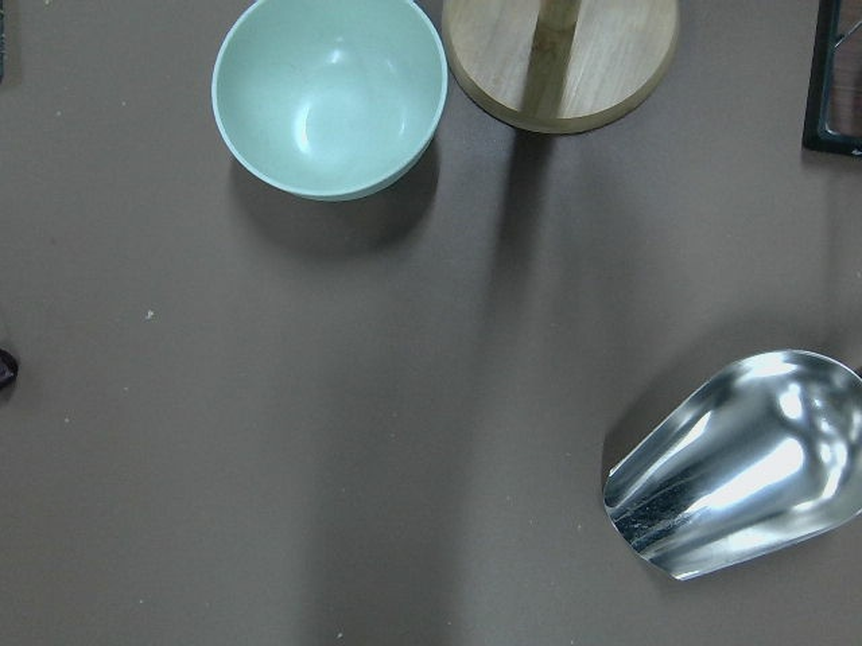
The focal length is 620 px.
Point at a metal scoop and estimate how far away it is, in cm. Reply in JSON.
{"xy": [740, 458], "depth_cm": 34.0}
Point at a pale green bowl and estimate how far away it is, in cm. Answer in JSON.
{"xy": [330, 96], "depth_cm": 39.8}
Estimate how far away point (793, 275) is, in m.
0.370
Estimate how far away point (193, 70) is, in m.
0.418
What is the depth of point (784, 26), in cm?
39.0
